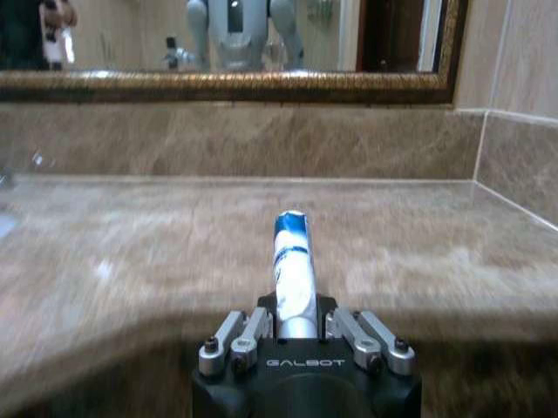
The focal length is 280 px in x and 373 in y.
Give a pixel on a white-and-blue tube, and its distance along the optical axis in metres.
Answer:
(291, 271), 0.214 metres

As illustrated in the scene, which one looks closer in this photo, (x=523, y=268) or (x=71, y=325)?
(x=71, y=325)

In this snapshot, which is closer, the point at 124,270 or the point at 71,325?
the point at 71,325

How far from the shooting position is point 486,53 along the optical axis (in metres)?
0.60

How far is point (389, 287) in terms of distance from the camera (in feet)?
1.12

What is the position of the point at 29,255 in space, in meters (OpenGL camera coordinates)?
(-0.351, -0.043, -0.393)

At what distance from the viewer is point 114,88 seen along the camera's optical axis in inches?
24.33

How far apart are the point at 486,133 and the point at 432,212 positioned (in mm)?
240

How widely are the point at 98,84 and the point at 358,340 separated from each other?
2.293 feet

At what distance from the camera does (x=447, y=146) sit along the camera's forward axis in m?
0.63

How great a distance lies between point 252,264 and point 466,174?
21.36 inches

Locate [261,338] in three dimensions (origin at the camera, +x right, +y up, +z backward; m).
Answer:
(-0.010, -0.048, -0.147)

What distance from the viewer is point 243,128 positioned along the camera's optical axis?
636 millimetres

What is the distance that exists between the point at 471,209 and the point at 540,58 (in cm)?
23.4

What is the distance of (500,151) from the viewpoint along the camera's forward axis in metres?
0.58

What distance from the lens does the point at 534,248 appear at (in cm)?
41.1

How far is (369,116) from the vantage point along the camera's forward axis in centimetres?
62.6

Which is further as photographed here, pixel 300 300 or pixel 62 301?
pixel 62 301
